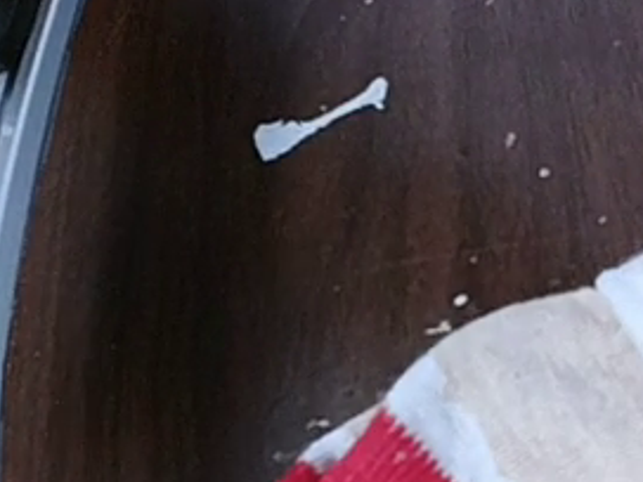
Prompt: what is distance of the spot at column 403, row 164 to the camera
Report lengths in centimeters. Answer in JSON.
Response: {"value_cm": 14.5}

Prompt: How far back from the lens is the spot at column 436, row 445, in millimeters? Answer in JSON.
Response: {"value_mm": 99}

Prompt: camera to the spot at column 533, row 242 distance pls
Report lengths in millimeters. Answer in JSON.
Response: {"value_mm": 123}

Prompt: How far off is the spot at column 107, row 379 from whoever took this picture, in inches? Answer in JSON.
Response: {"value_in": 6.5}

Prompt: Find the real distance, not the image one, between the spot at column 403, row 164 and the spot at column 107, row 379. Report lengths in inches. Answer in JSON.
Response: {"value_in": 3.0}

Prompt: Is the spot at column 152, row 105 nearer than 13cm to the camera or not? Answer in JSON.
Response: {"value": false}

